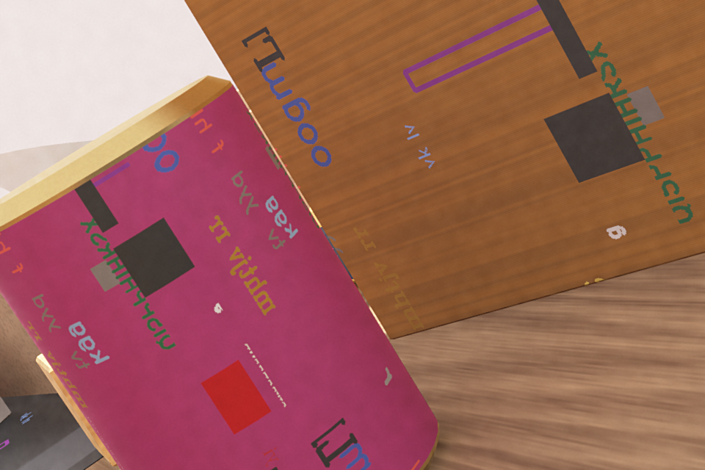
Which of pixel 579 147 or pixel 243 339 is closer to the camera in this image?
pixel 243 339

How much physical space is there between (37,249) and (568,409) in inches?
5.06

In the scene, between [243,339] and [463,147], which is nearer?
[243,339]

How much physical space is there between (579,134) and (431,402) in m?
0.085

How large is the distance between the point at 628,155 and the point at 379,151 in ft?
0.264

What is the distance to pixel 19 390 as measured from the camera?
0.686 meters

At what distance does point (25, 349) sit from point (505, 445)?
403 millimetres

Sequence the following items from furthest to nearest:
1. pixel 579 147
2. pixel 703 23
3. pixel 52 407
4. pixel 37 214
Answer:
pixel 52 407 → pixel 579 147 → pixel 703 23 → pixel 37 214

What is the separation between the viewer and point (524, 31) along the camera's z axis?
0.327 meters

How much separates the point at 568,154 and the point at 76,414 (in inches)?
8.65

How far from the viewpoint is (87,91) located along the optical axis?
10.641ft

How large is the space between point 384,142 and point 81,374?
0.431 feet

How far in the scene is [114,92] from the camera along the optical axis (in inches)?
129.08

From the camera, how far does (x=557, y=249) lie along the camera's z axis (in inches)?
14.05

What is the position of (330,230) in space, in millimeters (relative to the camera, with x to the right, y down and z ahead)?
(-7, -1, 402)

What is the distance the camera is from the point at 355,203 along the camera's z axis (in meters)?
0.390

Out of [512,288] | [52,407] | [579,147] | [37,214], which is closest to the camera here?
[37,214]

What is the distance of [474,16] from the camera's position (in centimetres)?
33.3

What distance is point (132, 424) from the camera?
0.279 meters

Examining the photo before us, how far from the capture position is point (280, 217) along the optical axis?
0.283m

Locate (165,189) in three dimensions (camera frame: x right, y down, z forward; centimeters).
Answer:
(-4.1, -1.0, 26.5)

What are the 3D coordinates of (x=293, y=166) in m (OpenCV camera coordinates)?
(-0.019, -0.022, 0.397)

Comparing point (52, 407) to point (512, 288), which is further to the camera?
point (52, 407)
